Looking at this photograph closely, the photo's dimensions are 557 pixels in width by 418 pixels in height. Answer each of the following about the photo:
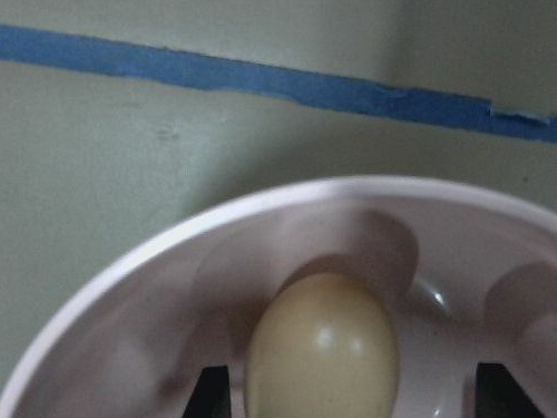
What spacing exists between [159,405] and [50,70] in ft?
0.328

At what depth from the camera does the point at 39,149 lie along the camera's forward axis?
0.157m

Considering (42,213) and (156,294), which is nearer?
(156,294)

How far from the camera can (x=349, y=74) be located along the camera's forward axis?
14.9 centimetres

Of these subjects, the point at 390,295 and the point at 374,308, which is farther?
the point at 390,295

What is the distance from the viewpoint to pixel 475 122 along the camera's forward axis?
151 mm

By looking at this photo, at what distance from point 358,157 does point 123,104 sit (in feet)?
0.232

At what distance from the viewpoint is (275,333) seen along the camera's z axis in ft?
0.422

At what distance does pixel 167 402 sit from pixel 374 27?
12.2cm

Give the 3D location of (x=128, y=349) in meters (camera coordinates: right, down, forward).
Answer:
(-0.039, 0.036, 0.136)

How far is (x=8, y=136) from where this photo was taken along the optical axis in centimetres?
15.7

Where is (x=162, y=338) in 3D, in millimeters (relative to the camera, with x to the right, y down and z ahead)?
(-32, 35, 143)

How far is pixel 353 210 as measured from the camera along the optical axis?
5.28 inches

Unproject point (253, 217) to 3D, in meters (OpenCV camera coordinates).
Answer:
(-0.006, 0.002, 0.134)

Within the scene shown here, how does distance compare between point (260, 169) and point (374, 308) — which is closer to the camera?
point (374, 308)

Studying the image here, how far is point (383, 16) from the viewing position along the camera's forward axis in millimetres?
145

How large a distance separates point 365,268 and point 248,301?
3.5 cm

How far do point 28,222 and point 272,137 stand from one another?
0.079m

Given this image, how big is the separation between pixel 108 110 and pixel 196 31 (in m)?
0.035

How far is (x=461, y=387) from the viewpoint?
0.154 metres

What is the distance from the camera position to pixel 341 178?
0.156 meters
